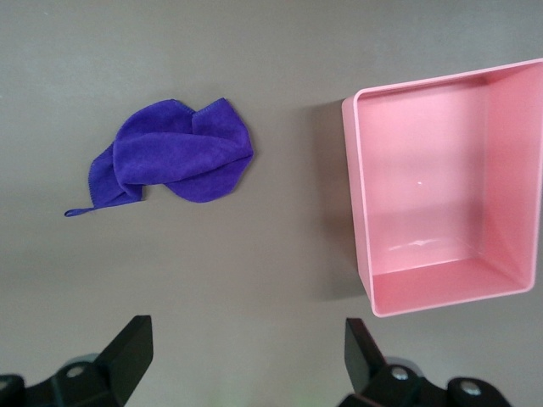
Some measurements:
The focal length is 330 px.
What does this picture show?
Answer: A crumpled purple cloth and an empty pink bin sit on a plain grey surface, with two black gripper fingers at the bottom edge.
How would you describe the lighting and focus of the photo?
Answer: The photo is evenly lit and mostly sharp, with soft shadows.
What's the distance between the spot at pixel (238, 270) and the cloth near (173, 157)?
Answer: Estimated: 21.8 centimetres.
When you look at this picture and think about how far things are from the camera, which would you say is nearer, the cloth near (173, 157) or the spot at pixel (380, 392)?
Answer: I'd say the spot at pixel (380, 392).
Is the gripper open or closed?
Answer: Open
